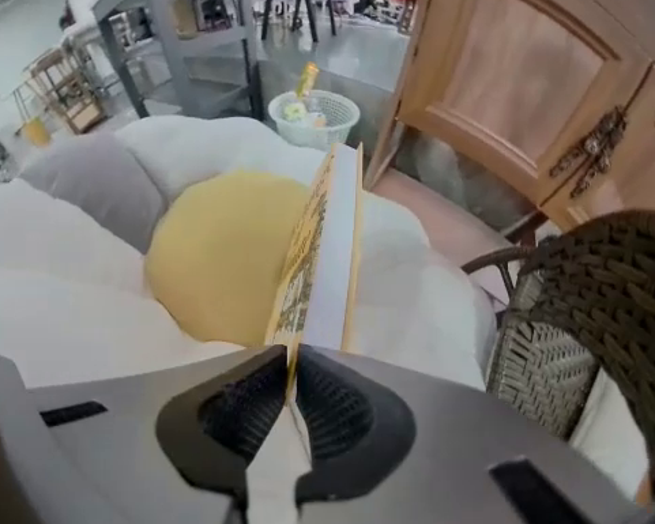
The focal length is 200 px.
Of the two, the white waste basket at (315,117) and the yellow pillow at (221,253), the farther is the white waste basket.
The depth of the spot at pixel (221,389) is 2.4in.
Measured point to point, the yellow pillow at (221,253) and the spot at pixel (219,251) are 0.2in apart.
Of the spot at pixel (176,138) and the spot at pixel (324,278), the camera is farther from the spot at pixel (176,138).
